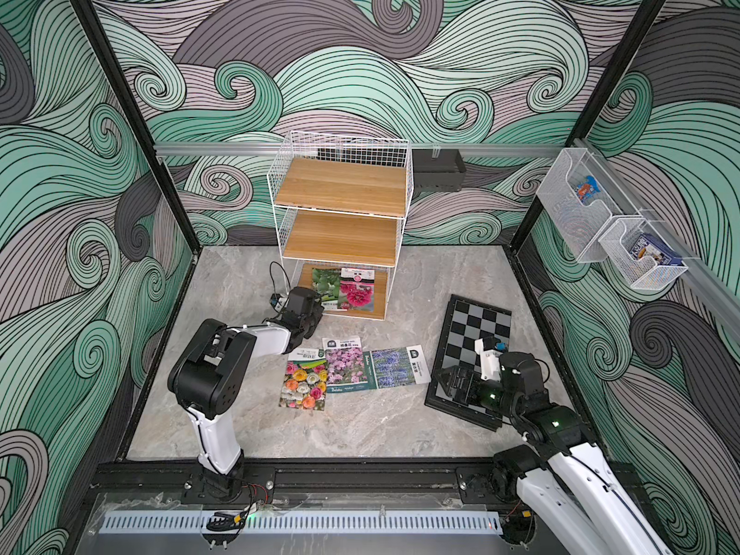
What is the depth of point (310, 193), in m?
0.774
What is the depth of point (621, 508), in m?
0.456
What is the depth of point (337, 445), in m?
0.809
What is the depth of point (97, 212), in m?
0.785
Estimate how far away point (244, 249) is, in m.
1.240
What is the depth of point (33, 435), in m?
0.615
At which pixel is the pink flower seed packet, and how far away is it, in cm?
(349, 368), 92.8 cm
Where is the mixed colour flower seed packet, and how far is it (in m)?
(304, 387), 0.896 m
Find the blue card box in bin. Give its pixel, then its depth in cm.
(646, 245), 68.2 cm
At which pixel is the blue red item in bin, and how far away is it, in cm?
(585, 190), 85.0 cm
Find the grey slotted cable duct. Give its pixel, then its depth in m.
(445, 521), 0.712 m
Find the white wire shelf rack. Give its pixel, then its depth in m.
(341, 202), 0.750 m
